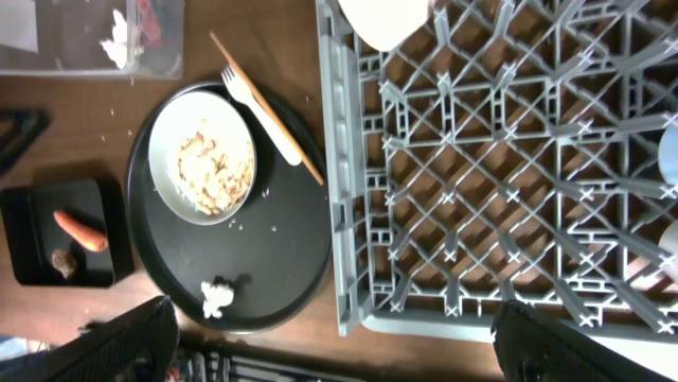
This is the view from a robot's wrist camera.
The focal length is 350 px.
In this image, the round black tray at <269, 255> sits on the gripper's left.
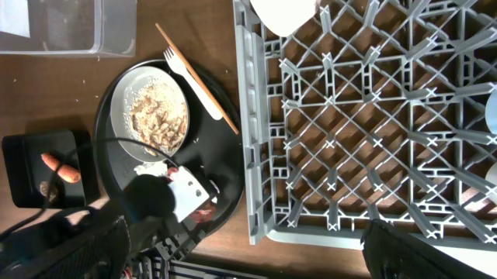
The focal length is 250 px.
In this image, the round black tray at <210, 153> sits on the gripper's left.
